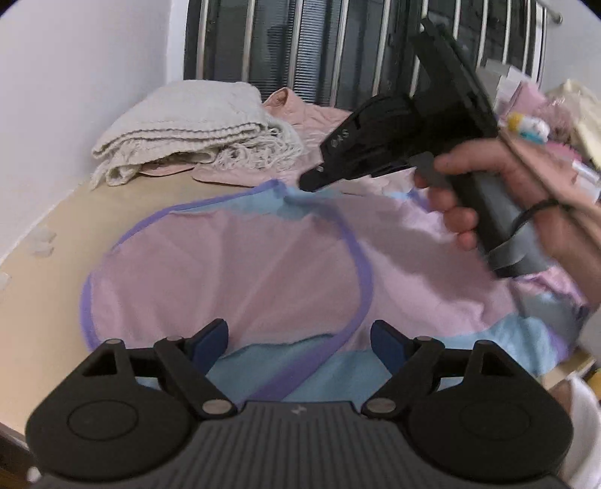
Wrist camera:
### Roughly how far is point (392,258) from the tan tabletop at (60,231) in the actual scene?
1. 52.9 cm 2. 36.5 cm
2.

### Roughly how far is point (79,194) from point (354,252) in the actual scene?
1. 17.6 cm 2. 26.5 cm 3. 39.9 cm 4. 11.7 cm
3.

### Roughly how far is point (210,50) from point (212,215) in the actual scene?
1. 45.1 cm 2. 68.6 cm
2.

### Roughly how far is point (429,94) from point (284,114) in the actual scene?
1. 64.2 cm 2. 33.6 cm 3. 9.2 cm 4. 17.6 cm
1.

### Identify the one closer to the camera: the tan tabletop at (60,231) or point (429,94).
1. point (429,94) 2. the tan tabletop at (60,231)
1.

